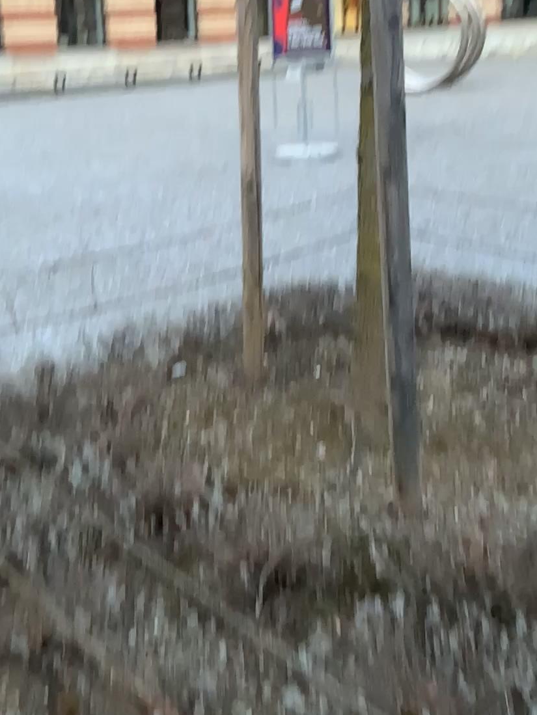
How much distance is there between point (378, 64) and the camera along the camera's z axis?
2940 mm

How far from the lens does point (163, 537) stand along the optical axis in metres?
2.76

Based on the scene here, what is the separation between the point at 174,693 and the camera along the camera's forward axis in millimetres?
2247

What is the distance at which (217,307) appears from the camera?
13.5 ft

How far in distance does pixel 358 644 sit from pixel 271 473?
2.72ft

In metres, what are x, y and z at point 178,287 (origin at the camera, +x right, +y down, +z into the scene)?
(-0.38, -0.29, 4.36)

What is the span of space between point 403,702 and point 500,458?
1.18 meters

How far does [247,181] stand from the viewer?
3.64 metres

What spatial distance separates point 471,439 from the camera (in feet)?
10.5

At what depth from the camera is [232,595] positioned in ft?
8.32

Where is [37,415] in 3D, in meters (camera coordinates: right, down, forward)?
(-0.70, 0.17, 3.12)

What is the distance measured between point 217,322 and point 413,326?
2.41 ft

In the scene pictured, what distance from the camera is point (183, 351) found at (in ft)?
12.3

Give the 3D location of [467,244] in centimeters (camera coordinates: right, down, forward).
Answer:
(94, -54, 496)

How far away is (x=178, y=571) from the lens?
261 cm
